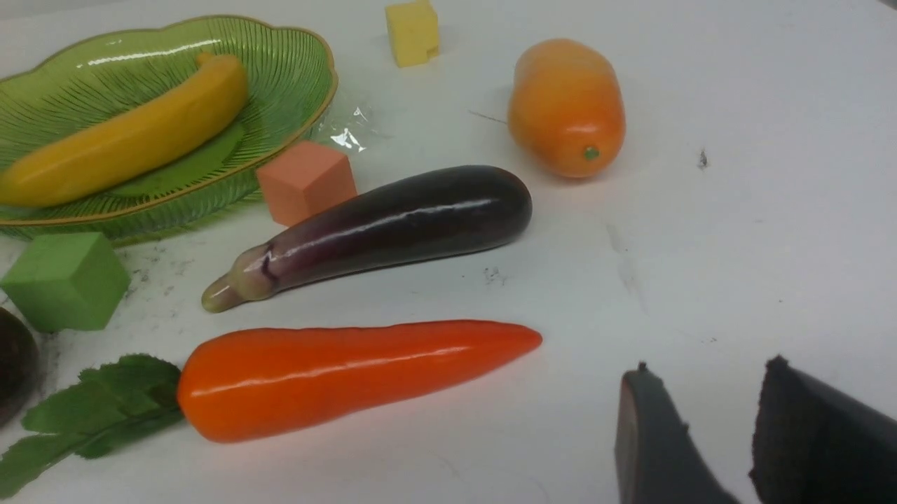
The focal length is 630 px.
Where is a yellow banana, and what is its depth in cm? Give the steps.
Pixel: (132, 144)
Edges: (17, 206), (246, 74)
Span in the image = √((246 − 17)² + (206 − 74)²) = 264 px
Actual span ≈ 15.8 cm
Distance from the camera = focal length × actual span ÷ span in the image = 630 × 15.8 ÷ 264 = 37.7 cm
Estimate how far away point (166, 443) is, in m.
0.265
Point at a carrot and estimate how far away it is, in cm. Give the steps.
Pixel: (272, 380)
Edges: (177, 396), (539, 334)
Span in the image = √((539 − 177)² + (396 − 334)²) = 367 px
Actual span ≈ 14.9 cm
Distance from the camera = focal length × actual span ÷ span in the image = 630 × 14.9 ÷ 367 = 25.6 cm
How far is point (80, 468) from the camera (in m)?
0.260
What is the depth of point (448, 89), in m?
0.466
